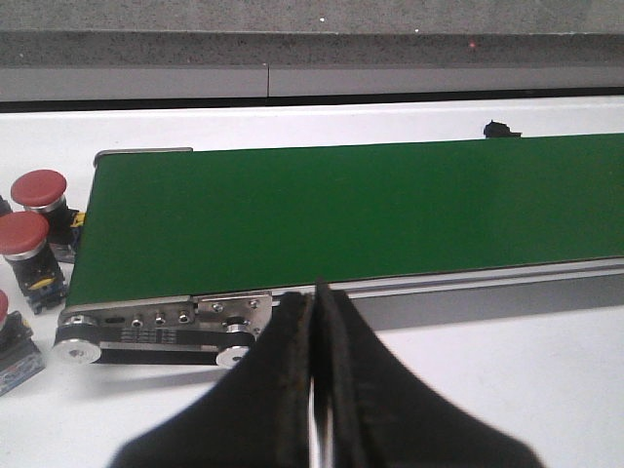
(1) Am I right that point 202,402 is closer to the camera than point 470,276, or not? Write 1 for yes and 0 for no.
Solution: 1
(2) Which is nearest the camera out of point 555,426 and point 306,304? Reply in plain English.
Solution: Point 306,304.
(3) Checking: how far is the worktop @ 507,381 from my camera right now? Reply in plain English.
Solution: Roughly 361 mm from the viewpoint.
(4) How much extra distance from the camera does point 464,360 have compared with point 309,292? Reply in plain English.
Solution: Just about 61 mm.
(5) Quick one: depth of the belt @ 341,219? Reply in plain English.
Solution: Looks like 371 mm.
(6) Can you tell how far point 268,40 is from the camera? Reply in plain English.
Solution: I'd estimate 528 mm.
